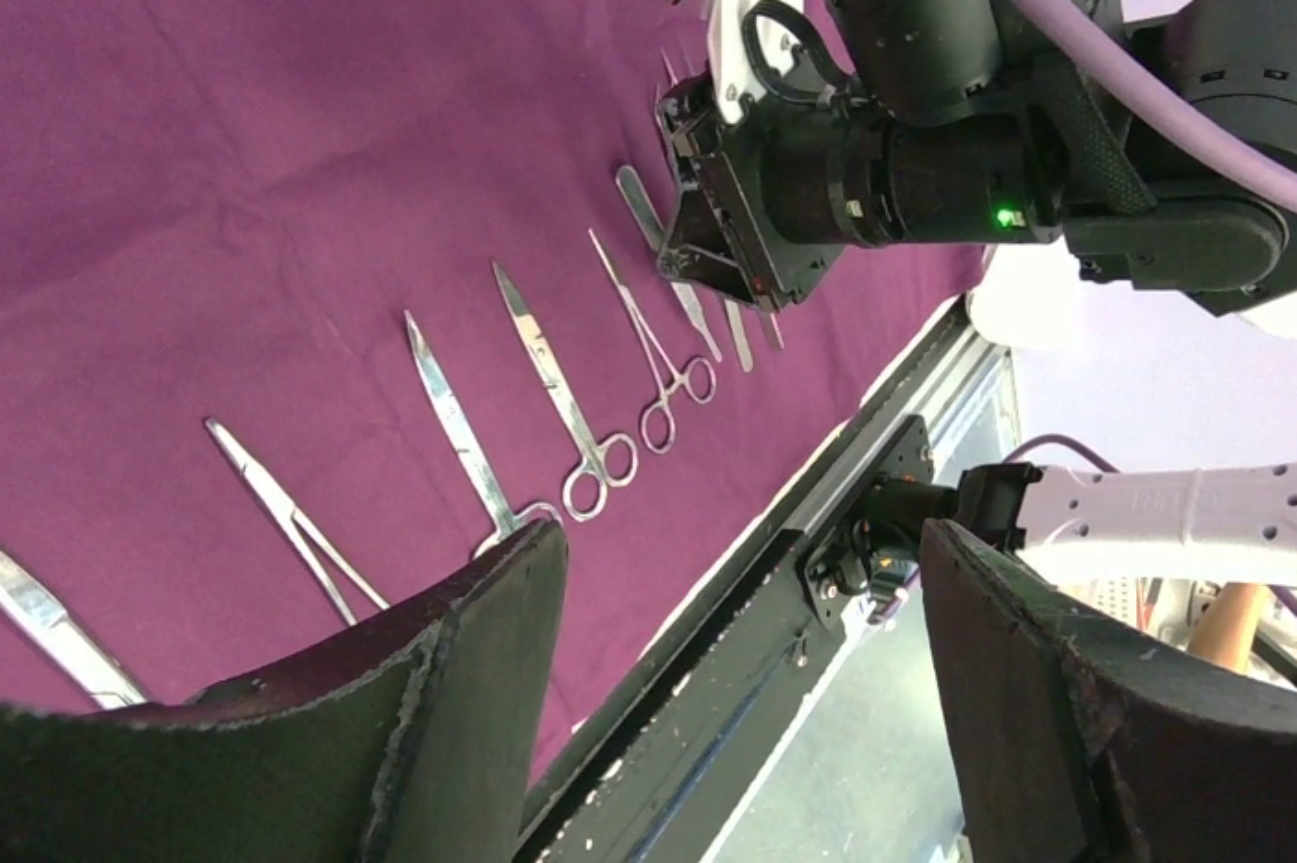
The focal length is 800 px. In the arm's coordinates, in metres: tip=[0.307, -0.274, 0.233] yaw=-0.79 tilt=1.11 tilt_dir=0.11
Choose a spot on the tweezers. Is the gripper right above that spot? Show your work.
Tweezers: pixel (11, 587)
Where the gripper would land: (272, 439)
Error right in the picture ≈ -0.073 m
Error up in the picture ≈ -0.036 m
Picture right, in the arm's axes = (cos(yaw), sin(yaw)) = (cos(-0.79), sin(-0.79)) = (0.704, -0.710)
Picture up, in the arm's axes = (-sin(yaw), cos(yaw)) = (0.710, 0.704)
Move = error right * picture right + error up * picture up = -0.073 * (0.704, -0.710) + (-0.036) * (0.710, 0.704) = (-0.077, 0.026) m
Goal = tip + move = (0.307, -0.274) + (-0.077, 0.026) = (0.230, -0.248) m
Length of the move = sqrt((-0.077)^2 + 0.026^2) = 0.081 m
Lined up (within 0.02 m)? 0.081 >= 0.02, so no
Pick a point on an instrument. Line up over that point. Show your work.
Instrument: pixel (593, 449)
Where the gripper would land: (272, 439)
Error right in the picture ≈ 0.150 m
Error up in the picture ≈ -0.019 m
Picture right, in the arm's axes = (cos(yaw), sin(yaw)) = (cos(-0.79), sin(-0.79)) = (0.704, -0.710)
Picture up, in the arm's axes = (-sin(yaw), cos(yaw)) = (0.710, 0.704)
Move = error right * picture right + error up * picture up = 0.150 * (0.704, -0.710) + (-0.019) * (0.710, 0.704) = (0.092, -0.120) m
Goal = tip + move = (0.307, -0.274) + (0.092, -0.120) = (0.399, -0.394) m
Length of the move = sqrt(0.092^2 + (-0.120)^2) = 0.151 m
Lined up already (within 0.02 m)? 0.151 >= 0.02, so no
